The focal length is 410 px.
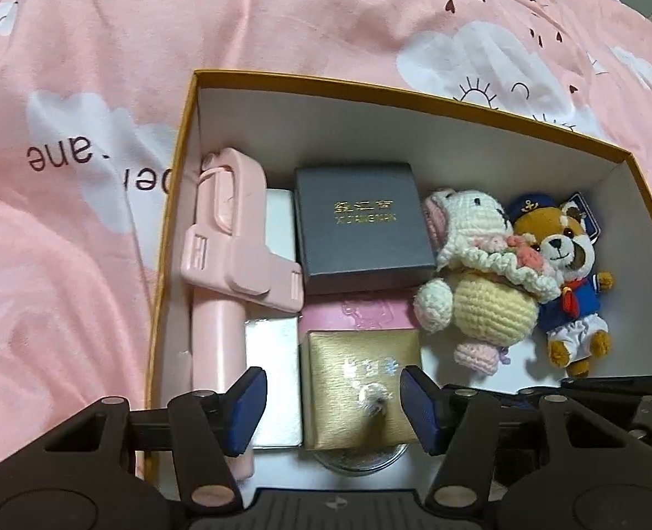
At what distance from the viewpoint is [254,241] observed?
0.664ft

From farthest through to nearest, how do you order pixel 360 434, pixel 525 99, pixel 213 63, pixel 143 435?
pixel 525 99
pixel 213 63
pixel 360 434
pixel 143 435

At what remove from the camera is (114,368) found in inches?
7.90

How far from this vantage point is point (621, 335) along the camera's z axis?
0.243 meters

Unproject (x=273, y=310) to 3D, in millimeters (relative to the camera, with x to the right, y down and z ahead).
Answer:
(-29, 25, 223)

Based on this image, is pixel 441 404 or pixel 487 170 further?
pixel 487 170

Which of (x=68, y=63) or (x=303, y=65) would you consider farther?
(x=303, y=65)

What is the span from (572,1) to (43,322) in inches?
35.56

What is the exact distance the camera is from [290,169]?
0.251m

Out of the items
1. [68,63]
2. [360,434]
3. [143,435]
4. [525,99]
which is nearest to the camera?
[143,435]

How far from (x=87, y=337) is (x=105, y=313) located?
0.071 ft

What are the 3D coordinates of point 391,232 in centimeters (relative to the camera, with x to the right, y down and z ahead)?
(3.7, -1.8, 23.1)

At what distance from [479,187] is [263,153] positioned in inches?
5.97

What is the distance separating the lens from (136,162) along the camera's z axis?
23.8 centimetres

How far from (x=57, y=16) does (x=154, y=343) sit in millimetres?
245

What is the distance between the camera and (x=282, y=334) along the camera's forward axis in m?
0.221

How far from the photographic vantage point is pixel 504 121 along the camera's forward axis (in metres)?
0.215

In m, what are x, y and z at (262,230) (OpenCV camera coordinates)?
(-0.032, -0.018, 0.208)

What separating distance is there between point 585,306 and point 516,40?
0.260 meters

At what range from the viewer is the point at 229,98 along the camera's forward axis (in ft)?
0.643

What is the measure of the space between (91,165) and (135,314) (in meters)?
0.093

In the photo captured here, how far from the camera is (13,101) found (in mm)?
180

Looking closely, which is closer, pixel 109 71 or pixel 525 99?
pixel 109 71
